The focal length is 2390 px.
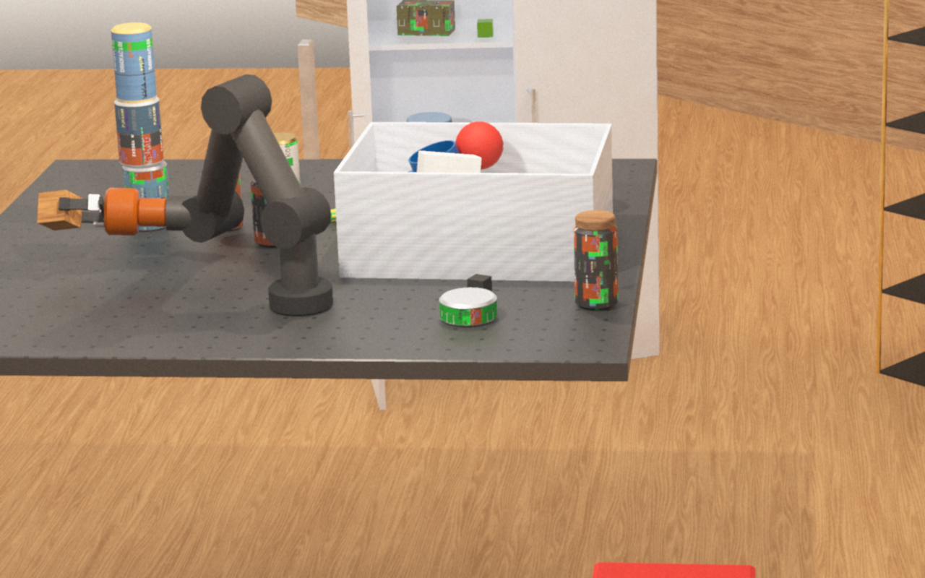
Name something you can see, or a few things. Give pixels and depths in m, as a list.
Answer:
- block (53, 213): 3.777 m

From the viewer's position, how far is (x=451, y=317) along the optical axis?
3501 mm

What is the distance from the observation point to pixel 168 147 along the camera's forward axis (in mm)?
7603

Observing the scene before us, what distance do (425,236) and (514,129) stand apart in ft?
1.065

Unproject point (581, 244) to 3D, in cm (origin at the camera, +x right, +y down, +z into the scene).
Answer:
(17.5, -6.5, 352.0)

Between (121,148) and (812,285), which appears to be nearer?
(121,148)

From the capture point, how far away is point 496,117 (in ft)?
18.971

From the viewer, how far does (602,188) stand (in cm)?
377.3

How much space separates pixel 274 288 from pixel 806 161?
152.14 inches

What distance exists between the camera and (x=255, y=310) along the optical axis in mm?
3606

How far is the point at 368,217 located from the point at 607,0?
180.5 centimetres

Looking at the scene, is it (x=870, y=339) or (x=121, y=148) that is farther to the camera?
(x=870, y=339)

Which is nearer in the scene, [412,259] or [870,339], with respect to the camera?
[412,259]

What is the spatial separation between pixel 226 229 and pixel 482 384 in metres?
1.809

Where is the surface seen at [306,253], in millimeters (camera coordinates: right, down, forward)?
(-232, -53, 3562)

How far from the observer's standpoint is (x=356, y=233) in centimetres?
371.2

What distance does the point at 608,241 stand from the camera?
11.530 feet

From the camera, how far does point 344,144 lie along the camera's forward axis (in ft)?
24.812
